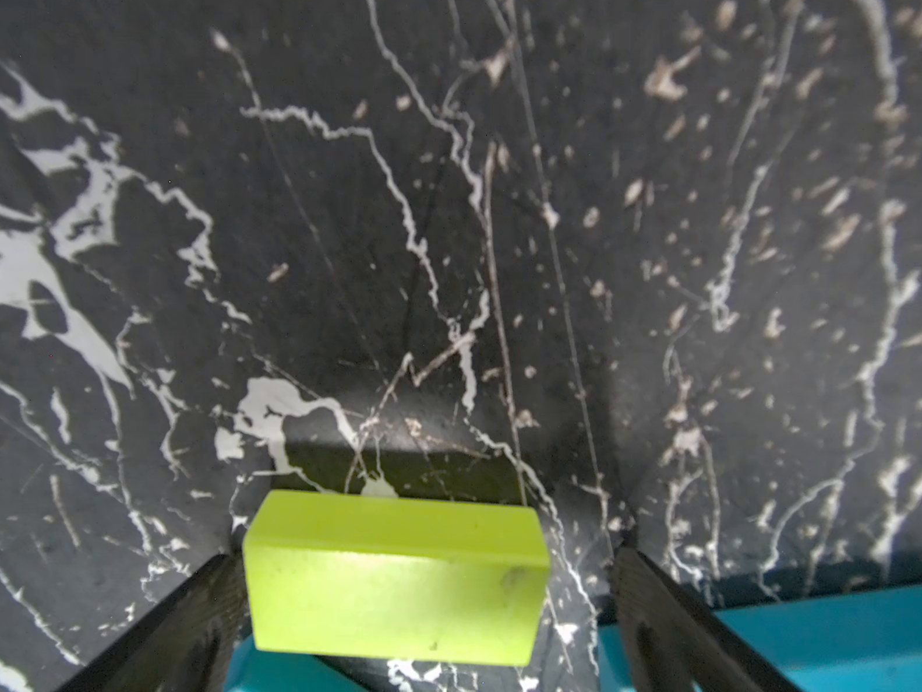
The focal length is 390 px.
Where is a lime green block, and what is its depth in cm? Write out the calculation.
Location: (371, 576)
Edges: (245, 568), (545, 589)
Span in pixels = √((545 - 245)² + (589 - 568)²) = 301 px
Actual span ≈ 6.0 cm
Depth = focal length · actual span / span in pixels = 390 · 6.0 / 301 = 7.8 cm
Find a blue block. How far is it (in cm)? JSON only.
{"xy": [818, 646], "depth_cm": 8.9}
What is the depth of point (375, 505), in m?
0.085
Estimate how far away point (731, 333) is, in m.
0.075
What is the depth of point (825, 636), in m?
0.090
